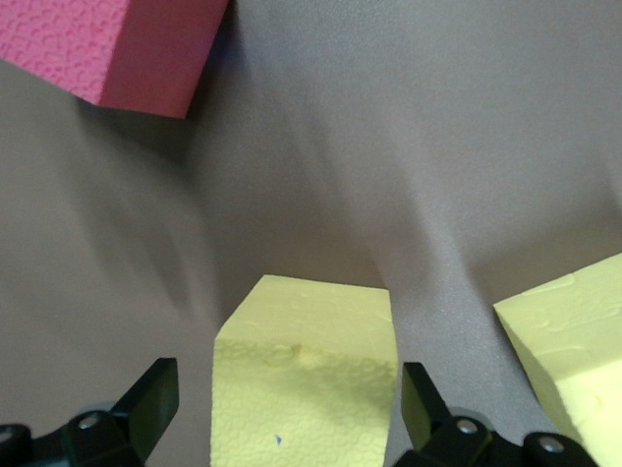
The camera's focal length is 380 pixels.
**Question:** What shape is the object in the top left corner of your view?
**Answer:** It is box-shaped, with flat faces and straight edges.

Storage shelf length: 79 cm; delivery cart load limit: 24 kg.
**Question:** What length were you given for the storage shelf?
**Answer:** The storage shelf is 79 cm long.

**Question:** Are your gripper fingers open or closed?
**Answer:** They are open, with a wide gap between them.

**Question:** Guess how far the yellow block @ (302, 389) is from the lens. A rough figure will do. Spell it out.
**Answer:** five inches

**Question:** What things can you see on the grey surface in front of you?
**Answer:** I can see two pale yellow blocks and one pink block.

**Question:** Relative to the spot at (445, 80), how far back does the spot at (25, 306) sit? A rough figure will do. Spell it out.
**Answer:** two inches

